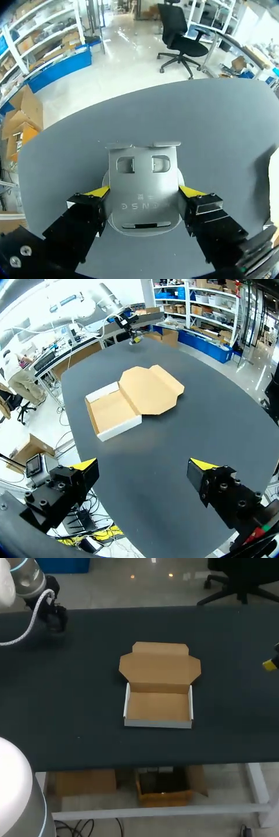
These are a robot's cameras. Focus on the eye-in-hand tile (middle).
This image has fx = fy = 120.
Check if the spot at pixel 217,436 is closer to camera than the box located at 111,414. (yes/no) Yes.
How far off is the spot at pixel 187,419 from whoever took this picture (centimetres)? 36.9 centimetres.
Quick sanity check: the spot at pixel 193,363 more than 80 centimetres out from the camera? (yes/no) No.
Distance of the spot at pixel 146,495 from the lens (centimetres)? 26.5 centimetres.
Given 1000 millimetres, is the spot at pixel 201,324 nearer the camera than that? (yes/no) No.
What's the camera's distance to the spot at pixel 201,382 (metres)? 0.457 metres.
